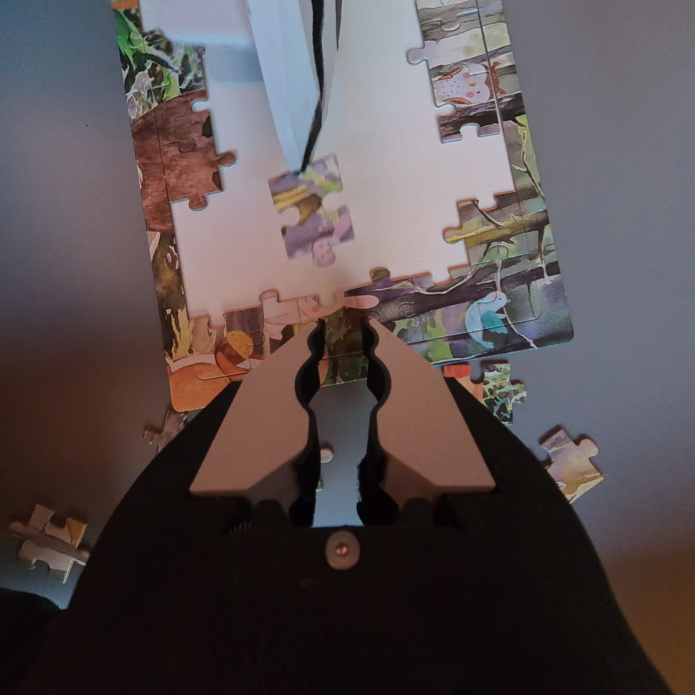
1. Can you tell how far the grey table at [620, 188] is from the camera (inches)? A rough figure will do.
Roughly 6 in from the viewpoint.
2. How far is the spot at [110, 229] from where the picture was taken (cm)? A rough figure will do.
I'd say 17 cm.
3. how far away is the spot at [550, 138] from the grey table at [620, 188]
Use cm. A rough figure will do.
Roughly 4 cm in a straight line.
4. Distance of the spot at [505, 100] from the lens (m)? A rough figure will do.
Estimated at 0.16 m.
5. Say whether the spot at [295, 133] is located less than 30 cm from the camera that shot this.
Yes.
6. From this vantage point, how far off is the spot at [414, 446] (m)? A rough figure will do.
The camera is 0.07 m from the spot at [414, 446].
